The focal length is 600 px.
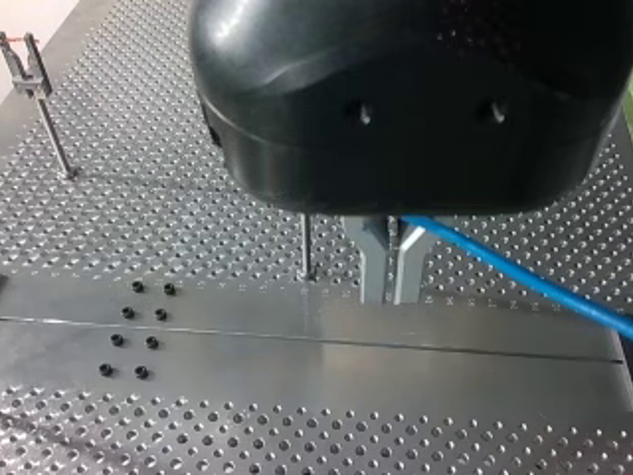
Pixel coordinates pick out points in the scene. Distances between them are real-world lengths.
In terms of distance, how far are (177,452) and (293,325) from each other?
147 millimetres

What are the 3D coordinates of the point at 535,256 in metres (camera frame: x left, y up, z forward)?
(-0.224, -0.019, 0.607)

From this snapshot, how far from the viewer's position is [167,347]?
53.6 cm

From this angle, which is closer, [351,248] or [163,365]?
[163,365]

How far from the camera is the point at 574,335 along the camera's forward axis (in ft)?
1.775

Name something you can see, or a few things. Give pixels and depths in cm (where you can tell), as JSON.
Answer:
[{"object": "blue cable", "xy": [592, 307]}, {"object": "clipped post", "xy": [22, 76], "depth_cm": 60.1}]

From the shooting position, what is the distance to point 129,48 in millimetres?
881

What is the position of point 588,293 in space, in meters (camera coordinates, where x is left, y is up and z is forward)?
(-0.265, -0.055, 0.574)

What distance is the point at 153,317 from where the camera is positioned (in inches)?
21.98

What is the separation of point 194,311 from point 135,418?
111mm

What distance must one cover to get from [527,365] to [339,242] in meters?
0.220

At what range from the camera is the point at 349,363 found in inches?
20.61

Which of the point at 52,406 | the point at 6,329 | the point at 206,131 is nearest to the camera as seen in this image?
the point at 52,406

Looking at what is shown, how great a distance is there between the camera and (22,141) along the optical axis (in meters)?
0.737

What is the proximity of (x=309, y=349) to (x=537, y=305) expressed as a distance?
222mm

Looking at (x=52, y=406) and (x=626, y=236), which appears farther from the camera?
(x=626, y=236)

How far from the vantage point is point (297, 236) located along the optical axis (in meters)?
0.628

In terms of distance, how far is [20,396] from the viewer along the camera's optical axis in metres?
0.505
